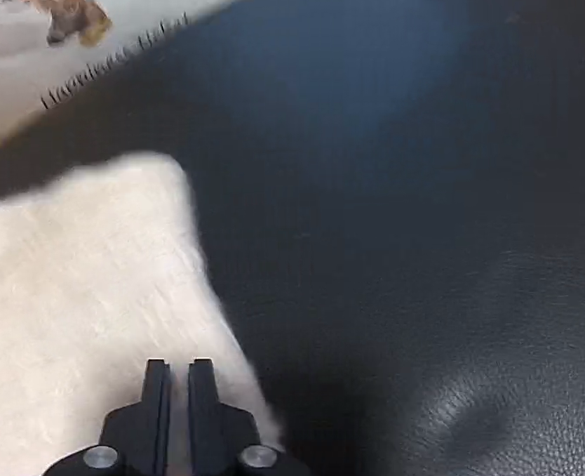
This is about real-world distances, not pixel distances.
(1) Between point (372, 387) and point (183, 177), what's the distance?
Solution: Roughly 12 cm
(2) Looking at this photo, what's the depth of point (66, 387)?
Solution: Roughly 13 cm
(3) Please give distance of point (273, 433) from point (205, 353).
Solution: Roughly 3 cm
